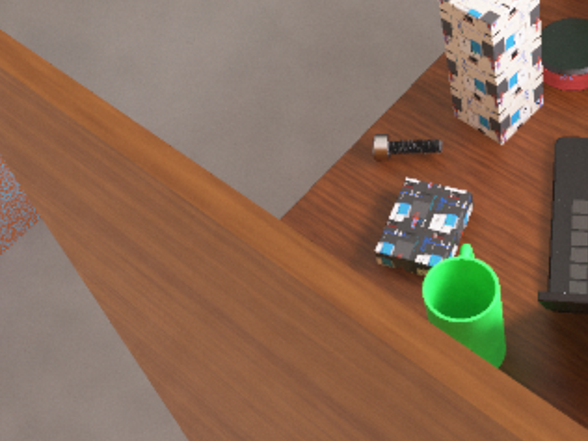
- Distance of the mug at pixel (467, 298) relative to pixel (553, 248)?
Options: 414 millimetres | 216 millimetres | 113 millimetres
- 113 millimetres
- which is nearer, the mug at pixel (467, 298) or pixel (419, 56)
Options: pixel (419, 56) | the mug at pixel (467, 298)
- the mug at pixel (467, 298)
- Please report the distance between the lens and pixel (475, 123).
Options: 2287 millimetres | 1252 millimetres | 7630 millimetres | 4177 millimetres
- 1252 millimetres
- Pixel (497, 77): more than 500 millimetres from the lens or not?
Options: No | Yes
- Yes
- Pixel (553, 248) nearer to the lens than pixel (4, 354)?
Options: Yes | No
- Yes
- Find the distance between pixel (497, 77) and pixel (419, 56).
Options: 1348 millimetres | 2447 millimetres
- 1348 millimetres
